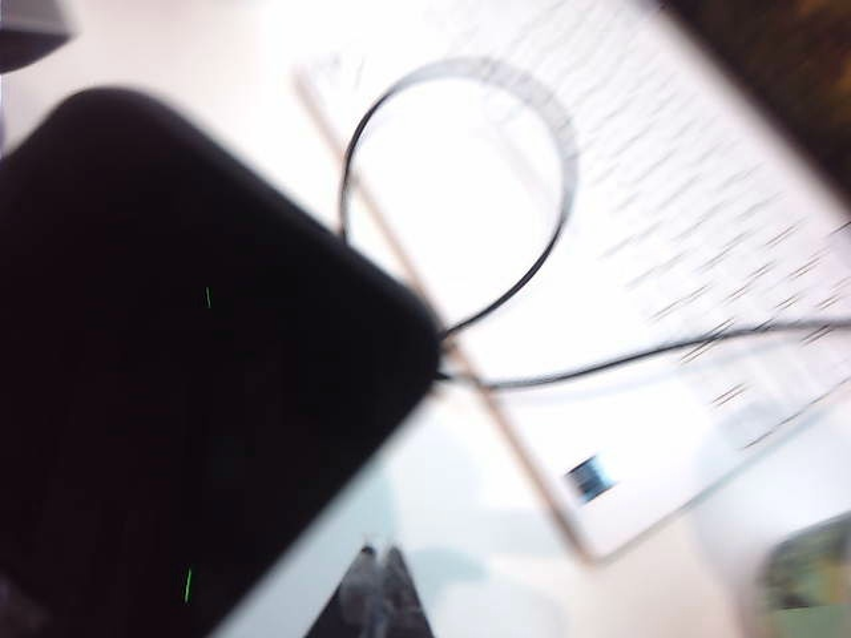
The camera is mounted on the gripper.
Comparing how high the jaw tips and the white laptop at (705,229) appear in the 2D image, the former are lower.
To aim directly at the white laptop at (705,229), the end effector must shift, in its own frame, down.
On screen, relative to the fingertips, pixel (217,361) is higher.
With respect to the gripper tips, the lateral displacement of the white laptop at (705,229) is 14.2 cm to the right.
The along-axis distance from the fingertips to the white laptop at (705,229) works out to 22.6 cm.
